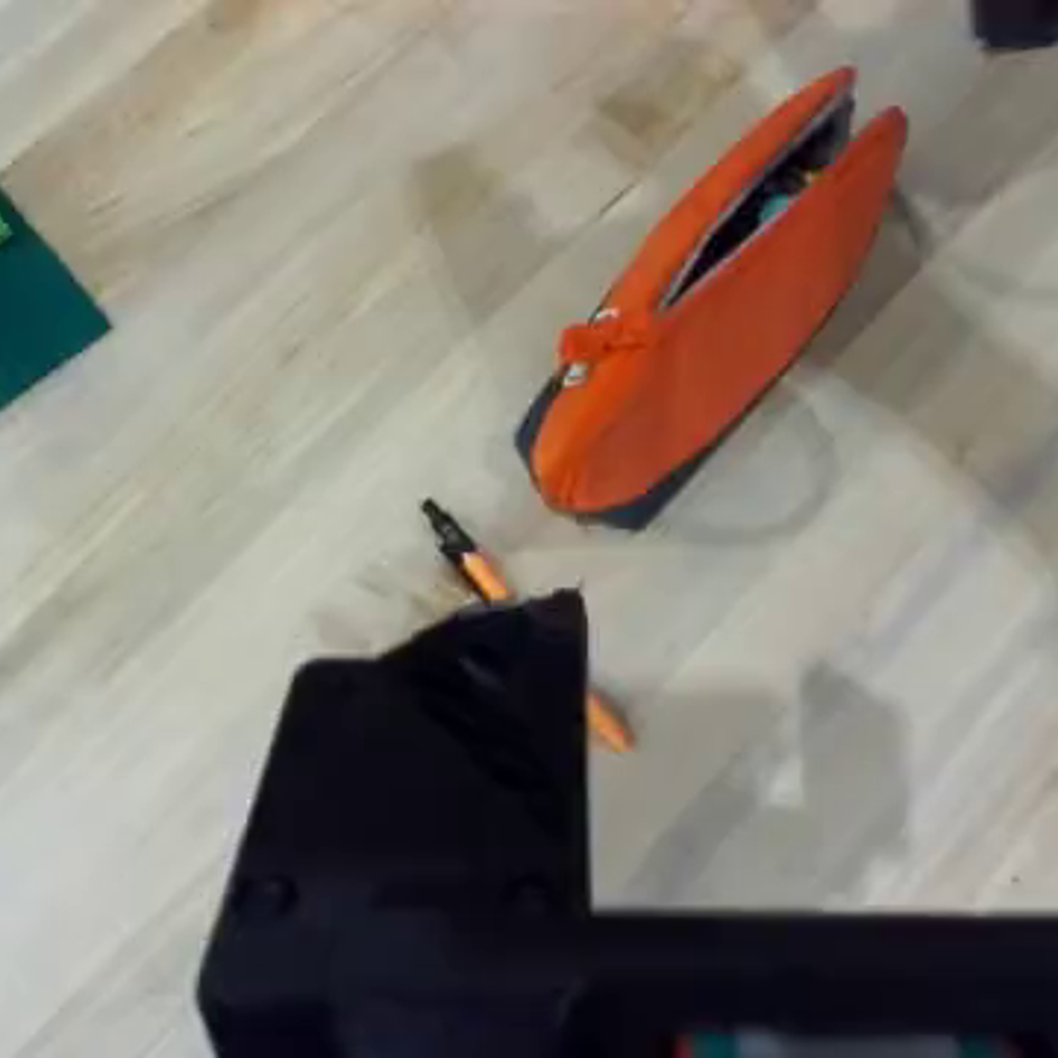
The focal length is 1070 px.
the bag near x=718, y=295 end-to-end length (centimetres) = 22.2
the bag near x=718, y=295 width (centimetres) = 8.7
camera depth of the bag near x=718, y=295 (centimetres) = 43.1
